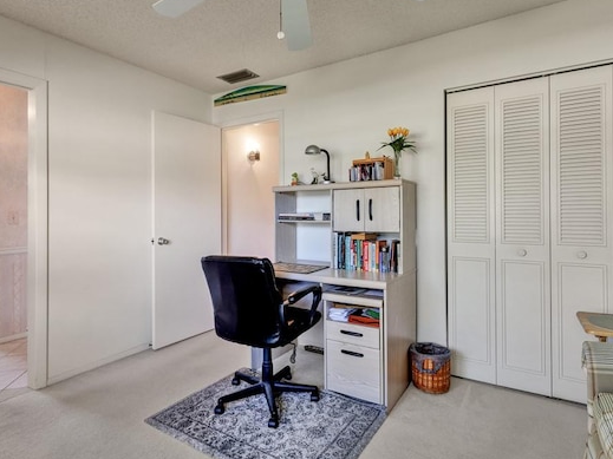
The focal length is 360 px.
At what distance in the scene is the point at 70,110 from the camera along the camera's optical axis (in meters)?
2.60

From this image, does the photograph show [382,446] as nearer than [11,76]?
Yes

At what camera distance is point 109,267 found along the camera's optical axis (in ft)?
9.43

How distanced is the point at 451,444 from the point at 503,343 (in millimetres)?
891

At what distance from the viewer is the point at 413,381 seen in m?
2.48

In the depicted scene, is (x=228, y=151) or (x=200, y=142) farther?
(x=228, y=151)

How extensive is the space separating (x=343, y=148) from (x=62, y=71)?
219cm

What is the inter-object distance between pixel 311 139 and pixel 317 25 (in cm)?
96

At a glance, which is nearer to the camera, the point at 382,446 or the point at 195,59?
the point at 382,446

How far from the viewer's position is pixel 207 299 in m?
3.62

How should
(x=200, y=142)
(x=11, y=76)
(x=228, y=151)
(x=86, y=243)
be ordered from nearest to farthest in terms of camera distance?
(x=11, y=76) → (x=86, y=243) → (x=200, y=142) → (x=228, y=151)

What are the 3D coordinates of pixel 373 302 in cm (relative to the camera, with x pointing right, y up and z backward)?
(41, -44, -220)

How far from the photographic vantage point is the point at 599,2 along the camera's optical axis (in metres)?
2.14

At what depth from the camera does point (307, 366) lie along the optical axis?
2.83 m

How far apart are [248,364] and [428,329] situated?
4.62 ft

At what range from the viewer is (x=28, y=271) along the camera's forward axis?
8.03ft

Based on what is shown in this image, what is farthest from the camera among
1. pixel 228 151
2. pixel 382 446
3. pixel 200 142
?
pixel 228 151

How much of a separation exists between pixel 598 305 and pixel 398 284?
116 centimetres

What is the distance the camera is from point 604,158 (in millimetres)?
2169

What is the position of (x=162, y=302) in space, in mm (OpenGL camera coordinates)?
(-1294, -655, -3183)

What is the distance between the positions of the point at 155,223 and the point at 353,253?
1.77m

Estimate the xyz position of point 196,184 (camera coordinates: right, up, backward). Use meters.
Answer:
(-1.09, 0.45, -3.51)

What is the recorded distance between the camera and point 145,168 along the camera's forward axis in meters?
3.13
